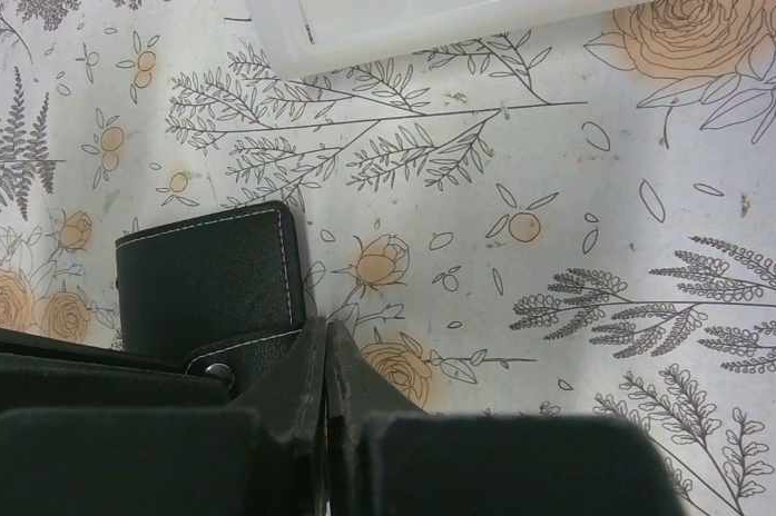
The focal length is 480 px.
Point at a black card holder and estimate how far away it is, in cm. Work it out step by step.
Position in the image: (208, 267)
Edges: (194, 219), (222, 341)
Size in pixels = sqrt((222 - 194)**2 + (341 - 219)**2) = 125 px
Physical size ~ 4.3 cm
Depth = focal length * physical size / size in pixels = 480 * 4.3 / 125 = 16.5 cm
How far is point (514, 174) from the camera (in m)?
0.15
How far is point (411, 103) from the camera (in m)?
0.16
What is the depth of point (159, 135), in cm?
20.0
